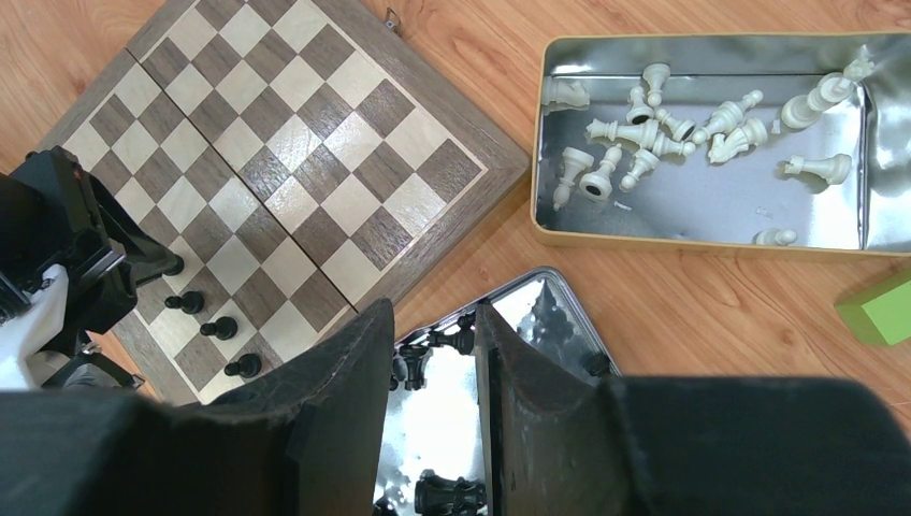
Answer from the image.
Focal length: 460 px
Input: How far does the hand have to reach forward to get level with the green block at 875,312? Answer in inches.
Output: 1.9 inches along the approach axis.
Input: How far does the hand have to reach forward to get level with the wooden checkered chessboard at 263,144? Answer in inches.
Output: 7.0 inches along the approach axis.
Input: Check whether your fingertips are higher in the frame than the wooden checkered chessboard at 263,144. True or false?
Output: False.
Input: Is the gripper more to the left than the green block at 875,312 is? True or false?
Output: true
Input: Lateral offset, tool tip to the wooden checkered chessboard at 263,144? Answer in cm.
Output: Around 12.3 centimetres left.
